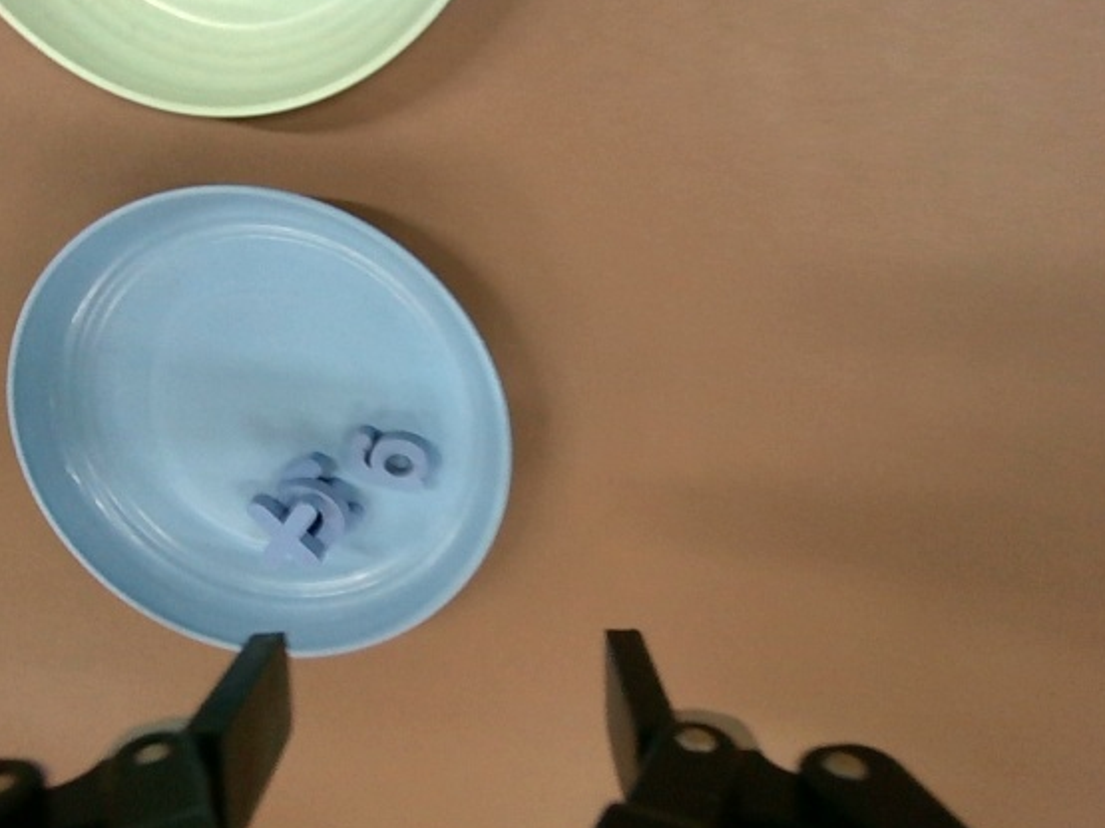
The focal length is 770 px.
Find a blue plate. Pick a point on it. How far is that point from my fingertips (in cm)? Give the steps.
Where the fingertips would meet: pixel (447, 659), depth ≈ 16.4 cm
Blue plate: pixel (212, 335), depth ≈ 30.4 cm
Ahead = object depth - fingertip depth = 30.4 - 16.4 = 14.0 cm
Right of the fingertips ≈ -10.2 cm
Down from the fingertips ≈ -7.7 cm
Total distance = sqrt(ahead^2 + right^2 + down^2) = sqrt(14.0^2 + (-10.2)^2 + (-7.7)^2) = 19.0 cm
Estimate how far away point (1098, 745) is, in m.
0.34
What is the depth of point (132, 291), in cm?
29.7
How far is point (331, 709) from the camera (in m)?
0.37
